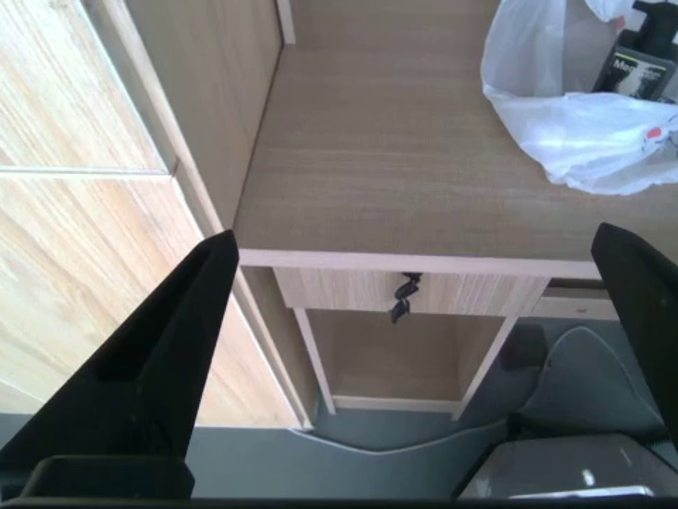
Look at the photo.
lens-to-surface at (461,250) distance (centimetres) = 43
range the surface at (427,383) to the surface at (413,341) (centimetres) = 10
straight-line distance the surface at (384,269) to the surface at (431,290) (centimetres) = 9
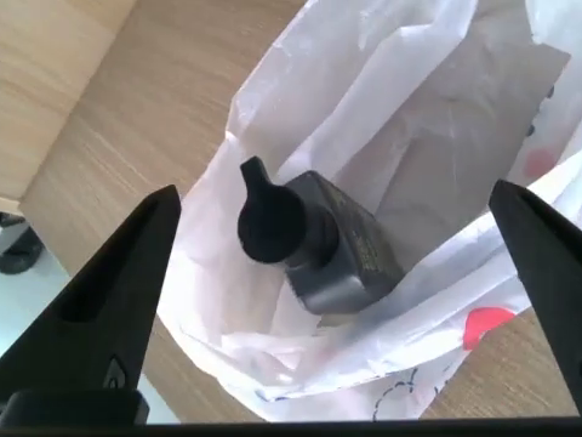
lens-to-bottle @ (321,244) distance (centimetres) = 16
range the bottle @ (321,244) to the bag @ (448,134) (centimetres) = 15
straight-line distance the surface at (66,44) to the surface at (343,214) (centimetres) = 41
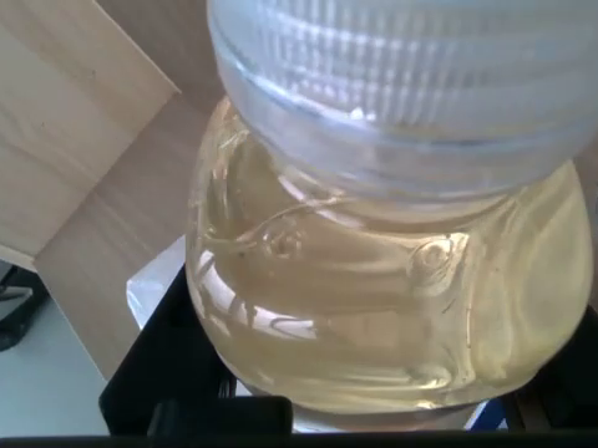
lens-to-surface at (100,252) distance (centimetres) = 55
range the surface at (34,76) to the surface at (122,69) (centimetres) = 11
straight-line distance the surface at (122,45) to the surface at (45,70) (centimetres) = 10
